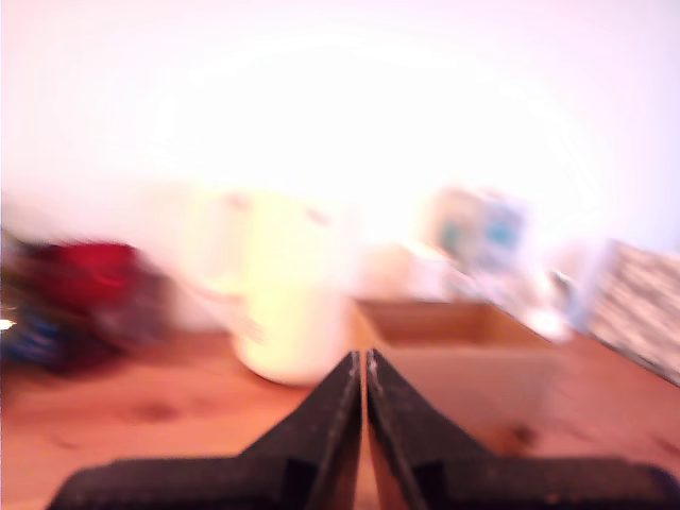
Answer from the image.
(1) How far is point (81, 458) from point (272, 435)? (Unit: centimeters) A rough figure will do. Digits only.
Solution: 42
(2) please estimate depth for point (272, 435)
(Unit: centimeters) A rough figure will do. Digits only.
Solution: 8
(3) How much distance separates the camera from point (595, 451)? (Unit: centimeters) A rough figure will do. Digits only.
Solution: 50
(4) What's the distance to point (350, 489) from the camera position? (Unit: centimeters) A rough figure will do. Digits only.
Solution: 10
